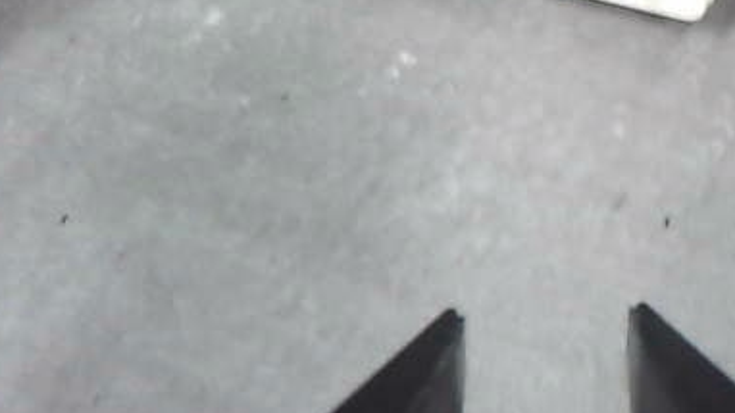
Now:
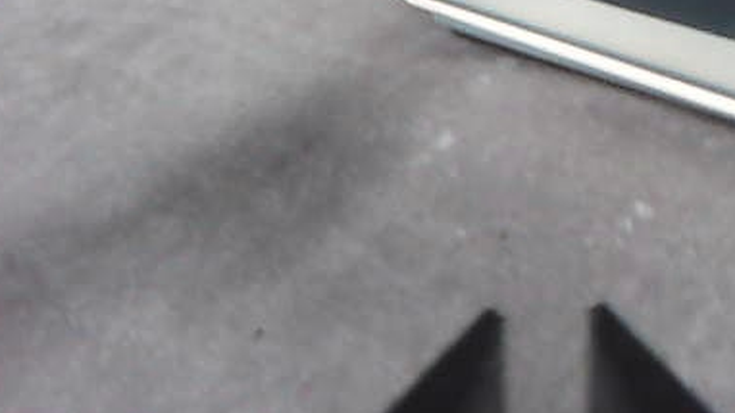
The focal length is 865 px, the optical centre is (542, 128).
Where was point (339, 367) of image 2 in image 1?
[151, 234]
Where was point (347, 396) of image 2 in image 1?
[163, 257]
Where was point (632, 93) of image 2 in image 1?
out of view
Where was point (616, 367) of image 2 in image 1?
on the gripper
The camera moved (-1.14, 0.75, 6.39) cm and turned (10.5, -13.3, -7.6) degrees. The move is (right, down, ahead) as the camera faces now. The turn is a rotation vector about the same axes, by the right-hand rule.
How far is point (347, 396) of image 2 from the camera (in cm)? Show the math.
In image 1: (163, 257)
Lens distortion: small
Without the rotation = (163, 257) rotated by (-10.5, 13.3, 7.6) degrees = (351, 372)
Shift in y = 372 - 396 = -24 px
Pixels from centre = 372 - 128 = 244 px
Depth = (focal length * move down - pixels from centre * move ahead) / shift = (865 * 0.75 - 244 * 6.39) / (-24) = (648.75 - 1559.16) / (-24) = -910.41 / (-24) = 37.9 cm
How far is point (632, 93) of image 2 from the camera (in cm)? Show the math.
In image 1: out of view, so can't triangulate
Depth by eye ~ 47.0 cm
